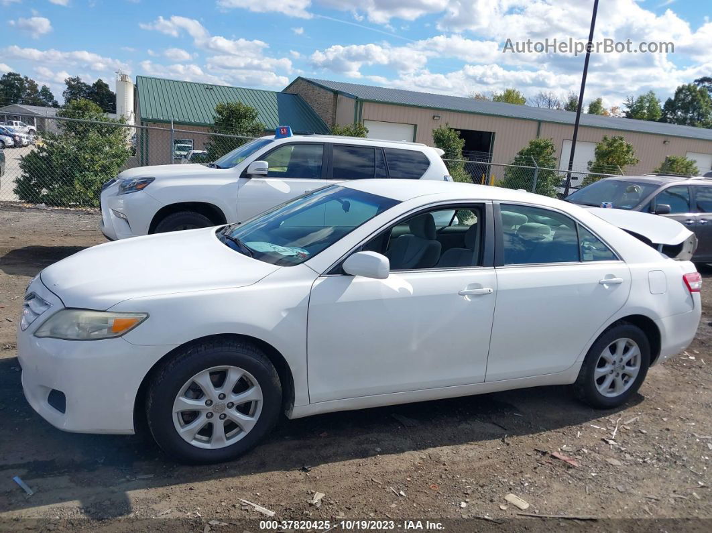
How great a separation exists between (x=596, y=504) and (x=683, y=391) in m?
2.36

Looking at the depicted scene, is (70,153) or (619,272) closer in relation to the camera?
(619,272)

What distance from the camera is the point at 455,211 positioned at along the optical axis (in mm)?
4121

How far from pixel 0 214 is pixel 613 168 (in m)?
22.0

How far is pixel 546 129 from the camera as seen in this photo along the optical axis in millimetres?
33688

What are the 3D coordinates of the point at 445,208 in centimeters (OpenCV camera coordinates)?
(61, -39, 402)

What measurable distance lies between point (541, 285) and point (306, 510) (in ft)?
7.03

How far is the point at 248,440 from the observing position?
3.43m

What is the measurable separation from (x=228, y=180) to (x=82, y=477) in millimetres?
4962

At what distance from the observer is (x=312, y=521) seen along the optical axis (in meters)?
3.01

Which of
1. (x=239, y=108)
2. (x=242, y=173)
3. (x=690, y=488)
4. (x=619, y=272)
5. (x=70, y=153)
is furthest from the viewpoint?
(x=239, y=108)

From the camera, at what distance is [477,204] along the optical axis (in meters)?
4.10

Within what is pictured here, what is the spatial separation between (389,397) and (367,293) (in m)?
0.72

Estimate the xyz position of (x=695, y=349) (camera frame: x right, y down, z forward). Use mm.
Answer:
(3613, 885, 6289)

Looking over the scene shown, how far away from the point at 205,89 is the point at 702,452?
107ft

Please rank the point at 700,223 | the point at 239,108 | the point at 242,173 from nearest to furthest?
1. the point at 242,173
2. the point at 700,223
3. the point at 239,108

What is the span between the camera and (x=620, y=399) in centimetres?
461

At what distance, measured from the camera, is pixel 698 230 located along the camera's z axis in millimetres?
9742

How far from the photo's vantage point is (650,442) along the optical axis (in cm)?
419

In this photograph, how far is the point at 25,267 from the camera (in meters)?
7.42

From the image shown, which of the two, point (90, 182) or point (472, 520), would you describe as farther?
point (90, 182)

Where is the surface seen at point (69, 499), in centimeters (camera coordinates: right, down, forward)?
(-146, 119, 301)
